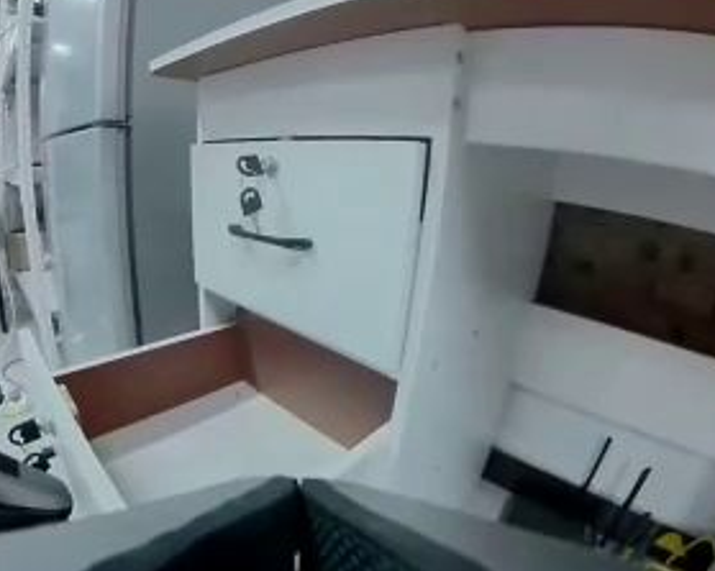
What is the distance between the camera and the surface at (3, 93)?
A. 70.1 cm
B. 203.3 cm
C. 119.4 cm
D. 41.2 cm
C.
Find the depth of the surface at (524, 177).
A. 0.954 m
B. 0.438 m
B.
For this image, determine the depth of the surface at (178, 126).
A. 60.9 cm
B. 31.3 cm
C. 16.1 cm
A.
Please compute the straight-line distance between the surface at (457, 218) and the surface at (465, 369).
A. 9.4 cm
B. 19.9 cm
B.
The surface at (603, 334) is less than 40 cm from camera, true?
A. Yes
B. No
B.
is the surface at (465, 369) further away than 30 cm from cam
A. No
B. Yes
B.
